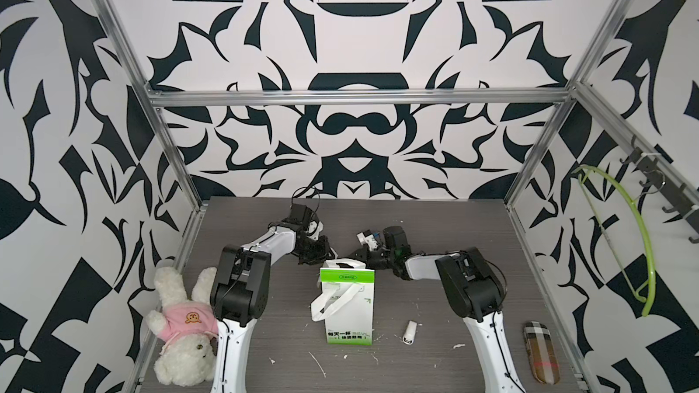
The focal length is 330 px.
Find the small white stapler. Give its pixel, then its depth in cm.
(407, 339), 88.7 cm
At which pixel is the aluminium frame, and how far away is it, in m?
(571, 95), 0.922 m
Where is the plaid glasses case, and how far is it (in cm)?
(541, 349), 85.1 cm
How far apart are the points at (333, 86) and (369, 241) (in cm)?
46.7
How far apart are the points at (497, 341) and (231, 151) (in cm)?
95.0
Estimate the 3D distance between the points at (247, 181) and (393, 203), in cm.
54.4
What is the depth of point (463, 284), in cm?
64.8
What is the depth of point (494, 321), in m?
0.649
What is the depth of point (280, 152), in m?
1.111
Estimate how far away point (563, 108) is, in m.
0.959
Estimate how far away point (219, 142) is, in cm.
107.3
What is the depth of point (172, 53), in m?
0.864
